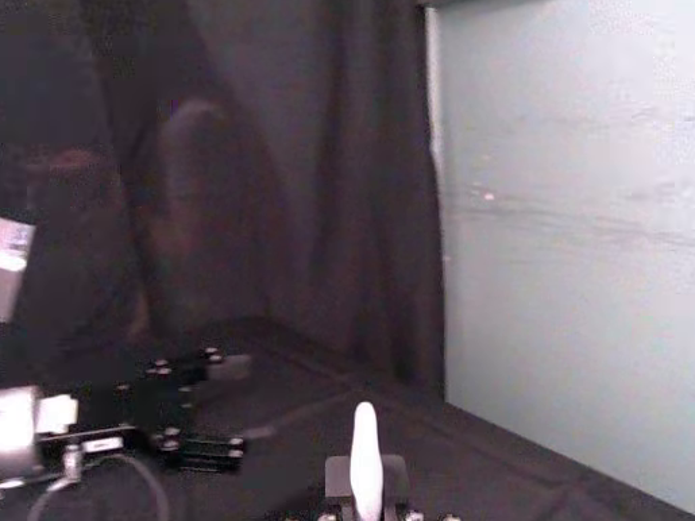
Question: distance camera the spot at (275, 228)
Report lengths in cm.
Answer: I'd estimate 88.5 cm.

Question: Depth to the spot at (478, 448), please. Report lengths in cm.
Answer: 49.8 cm from the camera.

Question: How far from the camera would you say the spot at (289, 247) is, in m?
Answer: Approximately 0.899 m.

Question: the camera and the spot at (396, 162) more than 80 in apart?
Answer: Nope

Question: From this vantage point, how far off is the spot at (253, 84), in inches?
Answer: It's 32.1 in away.

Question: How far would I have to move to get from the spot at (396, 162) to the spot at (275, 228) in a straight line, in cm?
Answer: It comes to 22.7 cm.

